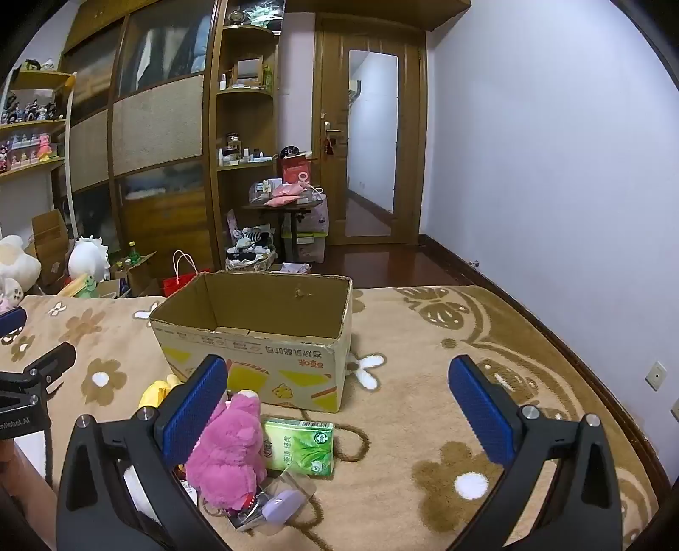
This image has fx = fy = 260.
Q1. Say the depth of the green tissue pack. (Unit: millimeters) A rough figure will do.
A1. 203

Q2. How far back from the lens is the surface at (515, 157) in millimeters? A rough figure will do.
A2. 1027

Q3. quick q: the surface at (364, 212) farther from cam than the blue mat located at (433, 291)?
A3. not in view

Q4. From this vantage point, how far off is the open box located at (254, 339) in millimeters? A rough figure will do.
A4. 237

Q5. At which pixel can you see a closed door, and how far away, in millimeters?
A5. (374, 144), 1835 mm

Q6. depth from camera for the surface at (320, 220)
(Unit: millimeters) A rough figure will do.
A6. 1592

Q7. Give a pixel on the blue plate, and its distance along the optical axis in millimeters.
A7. can't see any blue plate

